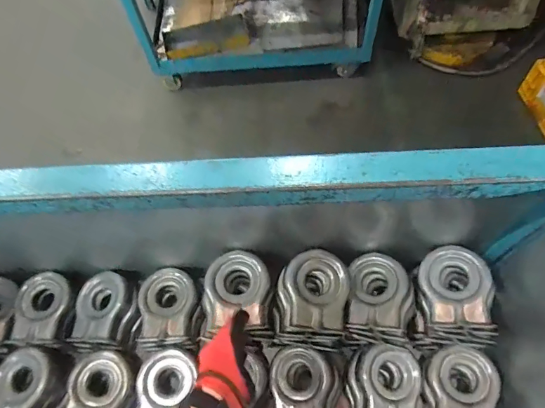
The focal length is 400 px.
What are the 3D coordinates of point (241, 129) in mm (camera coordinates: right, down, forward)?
(-158, -387, 2088)

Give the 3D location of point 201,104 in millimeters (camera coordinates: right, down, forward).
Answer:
(-347, -483, 1962)

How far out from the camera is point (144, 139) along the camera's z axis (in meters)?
2.094

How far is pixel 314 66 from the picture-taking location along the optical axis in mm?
1826

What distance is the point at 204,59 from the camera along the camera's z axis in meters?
1.782

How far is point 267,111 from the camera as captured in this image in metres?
2.021

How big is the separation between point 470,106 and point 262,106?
0.978 metres

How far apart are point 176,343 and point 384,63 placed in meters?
1.568

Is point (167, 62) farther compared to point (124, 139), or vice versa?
point (124, 139)

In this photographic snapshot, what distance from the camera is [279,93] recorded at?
1.956m

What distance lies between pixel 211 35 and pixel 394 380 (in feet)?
5.039

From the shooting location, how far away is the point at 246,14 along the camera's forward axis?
1.709 metres

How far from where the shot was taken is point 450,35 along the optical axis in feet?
5.582

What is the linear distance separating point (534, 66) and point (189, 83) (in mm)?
1463

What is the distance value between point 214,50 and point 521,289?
1.557m

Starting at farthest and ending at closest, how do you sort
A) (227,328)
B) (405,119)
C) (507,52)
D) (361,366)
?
(405,119), (507,52), (361,366), (227,328)

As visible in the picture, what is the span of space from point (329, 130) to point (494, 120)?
29.92 inches

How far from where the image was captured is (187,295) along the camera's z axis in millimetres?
689

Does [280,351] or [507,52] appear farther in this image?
[507,52]

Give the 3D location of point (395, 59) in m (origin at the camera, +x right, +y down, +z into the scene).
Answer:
(0.544, -0.641, 1.791)

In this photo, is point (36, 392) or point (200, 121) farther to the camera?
point (200, 121)

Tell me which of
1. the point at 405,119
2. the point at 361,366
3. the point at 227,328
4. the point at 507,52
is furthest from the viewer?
the point at 405,119

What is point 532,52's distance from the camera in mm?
1736
